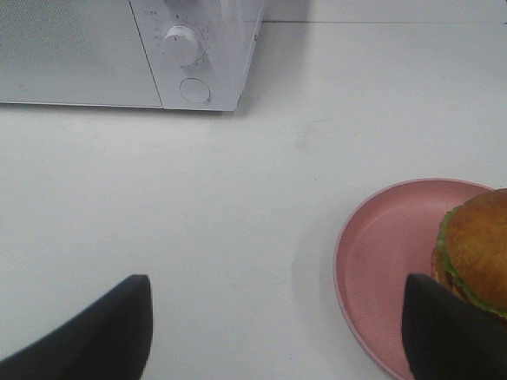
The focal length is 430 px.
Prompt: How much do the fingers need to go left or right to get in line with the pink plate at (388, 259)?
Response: The sideways correction needed to align the end effector with the pink plate at (388, 259) is 4.2 inches right.

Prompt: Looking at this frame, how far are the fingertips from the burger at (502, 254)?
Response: The distance from the fingertips to the burger at (502, 254) is 9.1 inches.

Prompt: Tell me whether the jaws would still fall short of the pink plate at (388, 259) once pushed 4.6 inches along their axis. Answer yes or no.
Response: yes

